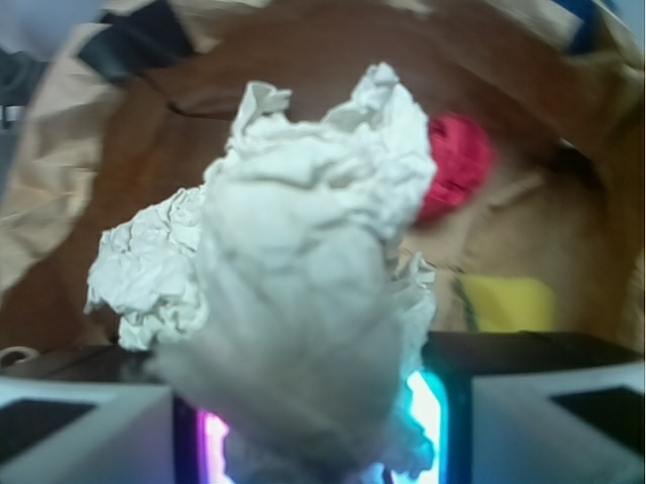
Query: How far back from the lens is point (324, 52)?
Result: around 169mm
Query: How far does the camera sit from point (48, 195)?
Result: around 111mm
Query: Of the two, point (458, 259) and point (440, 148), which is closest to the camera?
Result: point (440, 148)
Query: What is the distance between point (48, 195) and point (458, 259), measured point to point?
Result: around 192mm
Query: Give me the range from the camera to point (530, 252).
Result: around 180mm
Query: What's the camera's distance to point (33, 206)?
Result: around 108mm
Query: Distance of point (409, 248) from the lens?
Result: around 189mm
